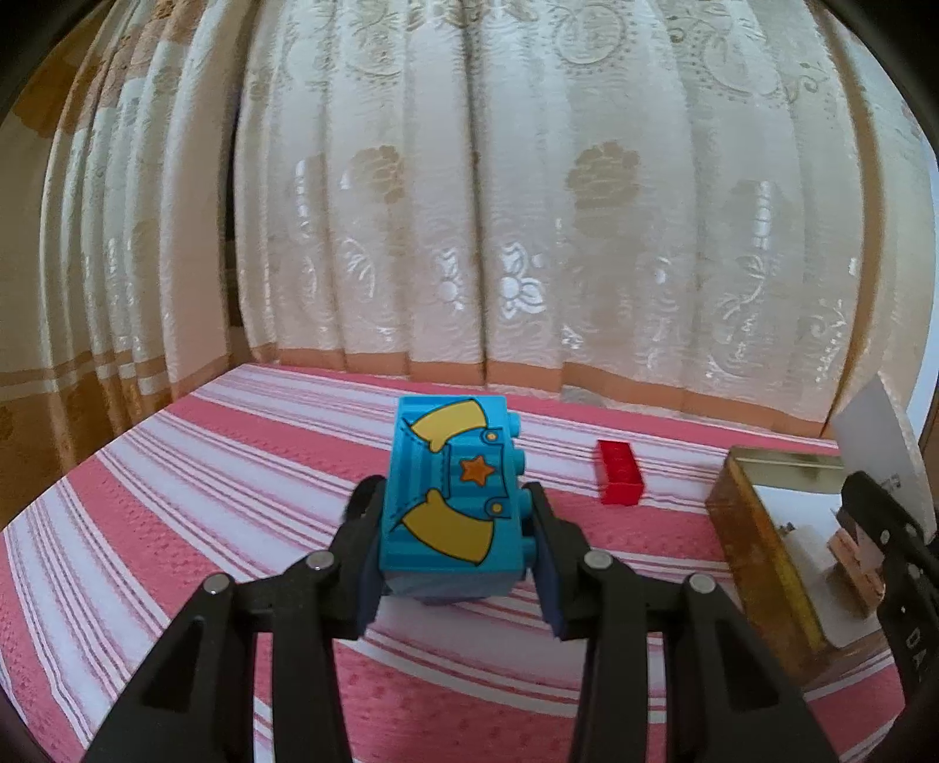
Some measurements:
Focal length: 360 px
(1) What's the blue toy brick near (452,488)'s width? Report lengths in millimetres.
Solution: The blue toy brick near (452,488): about 42 mm.
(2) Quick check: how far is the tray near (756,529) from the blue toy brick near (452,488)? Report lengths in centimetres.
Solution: Best guess: 20.7 cm.
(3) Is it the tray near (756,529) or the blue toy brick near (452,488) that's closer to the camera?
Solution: The blue toy brick is closer to the camera.
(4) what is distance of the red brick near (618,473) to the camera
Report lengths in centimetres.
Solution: Estimated at 25.3 cm.
